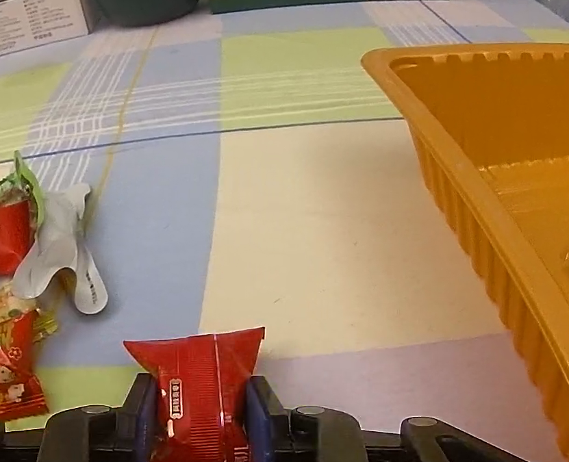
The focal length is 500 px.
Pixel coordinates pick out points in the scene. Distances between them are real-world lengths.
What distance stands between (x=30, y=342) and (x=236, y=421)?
116 mm

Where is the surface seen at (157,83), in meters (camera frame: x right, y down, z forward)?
(-0.098, -0.119, 0.389)

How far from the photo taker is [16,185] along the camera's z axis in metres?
0.279

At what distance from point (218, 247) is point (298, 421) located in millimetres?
154

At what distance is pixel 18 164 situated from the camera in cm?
25.1

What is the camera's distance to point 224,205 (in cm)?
26.8

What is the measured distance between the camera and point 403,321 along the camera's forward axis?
205 millimetres

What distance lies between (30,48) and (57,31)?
0.131 ft

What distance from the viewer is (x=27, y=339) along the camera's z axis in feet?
0.627

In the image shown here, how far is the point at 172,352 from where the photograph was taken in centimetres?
14.0

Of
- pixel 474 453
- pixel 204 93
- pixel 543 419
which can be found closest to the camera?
pixel 474 453

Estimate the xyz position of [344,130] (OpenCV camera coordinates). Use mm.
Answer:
(39, -63, 317)

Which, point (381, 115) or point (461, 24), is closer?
point (381, 115)

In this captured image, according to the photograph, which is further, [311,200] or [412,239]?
[311,200]

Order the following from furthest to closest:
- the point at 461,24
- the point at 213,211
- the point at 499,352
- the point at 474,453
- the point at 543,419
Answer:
the point at 461,24
the point at 213,211
the point at 499,352
the point at 543,419
the point at 474,453

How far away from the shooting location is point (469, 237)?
0.692 ft

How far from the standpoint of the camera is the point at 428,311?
20.8cm

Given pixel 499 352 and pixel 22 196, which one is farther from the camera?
pixel 22 196

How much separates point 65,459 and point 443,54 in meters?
0.249

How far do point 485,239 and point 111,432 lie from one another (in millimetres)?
148

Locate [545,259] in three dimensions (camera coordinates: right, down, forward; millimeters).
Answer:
(126, 11, 223)

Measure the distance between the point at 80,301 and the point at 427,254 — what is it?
6.22 inches

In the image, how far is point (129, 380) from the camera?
18.9 centimetres
